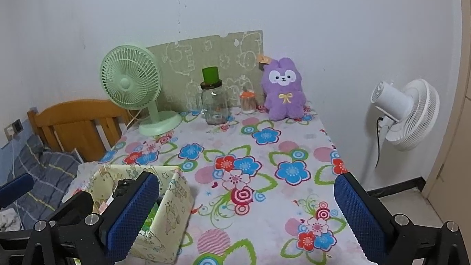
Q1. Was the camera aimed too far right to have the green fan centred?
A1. yes

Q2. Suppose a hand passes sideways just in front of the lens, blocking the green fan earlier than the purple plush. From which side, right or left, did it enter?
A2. left

